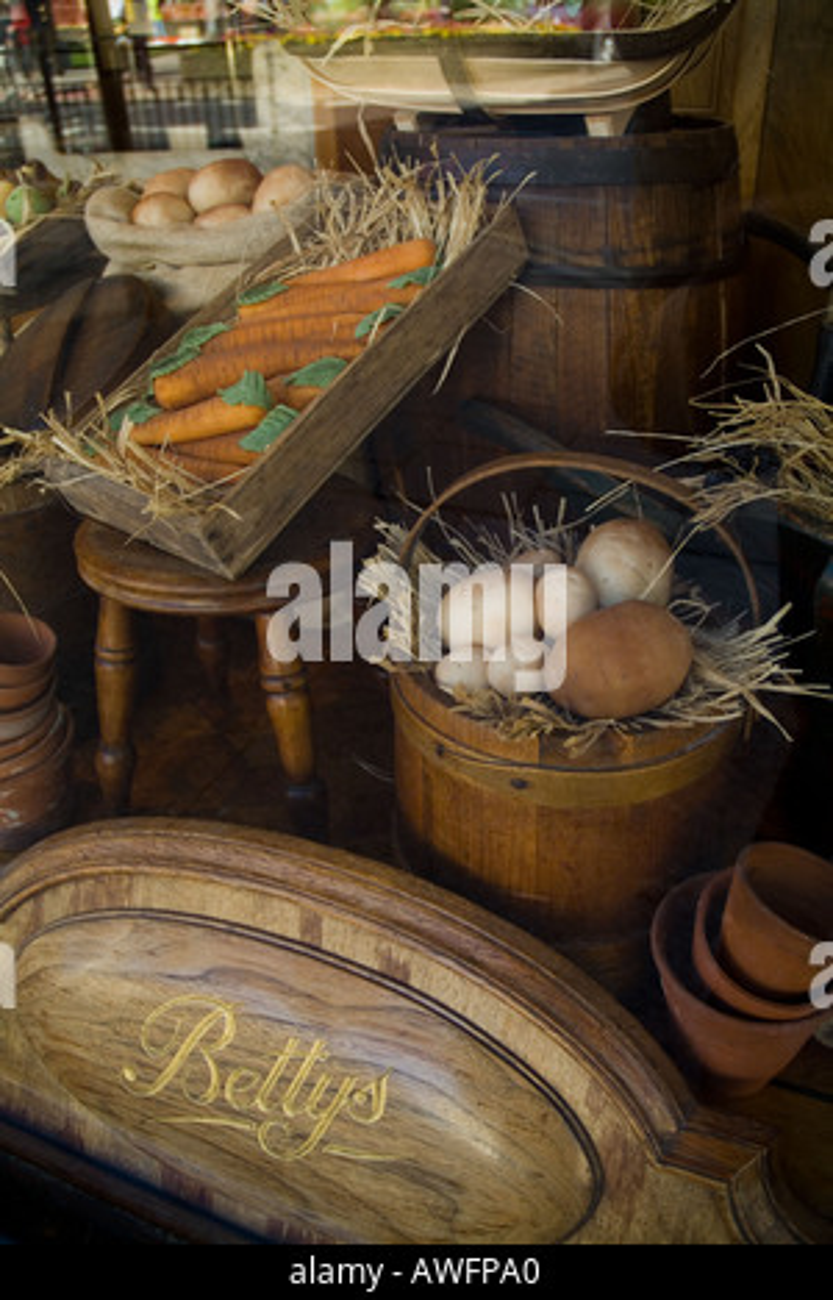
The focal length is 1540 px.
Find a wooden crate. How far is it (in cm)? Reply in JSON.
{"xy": [315, 423], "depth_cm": 114.1}
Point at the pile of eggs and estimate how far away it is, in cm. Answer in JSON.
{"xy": [573, 626], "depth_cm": 101.6}
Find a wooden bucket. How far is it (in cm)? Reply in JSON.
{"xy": [559, 798], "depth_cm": 101.3}
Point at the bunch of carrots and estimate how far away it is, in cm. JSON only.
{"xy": [270, 359], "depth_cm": 123.6}
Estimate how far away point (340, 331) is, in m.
1.23
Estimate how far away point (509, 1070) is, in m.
0.94
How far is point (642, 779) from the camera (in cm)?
100.9
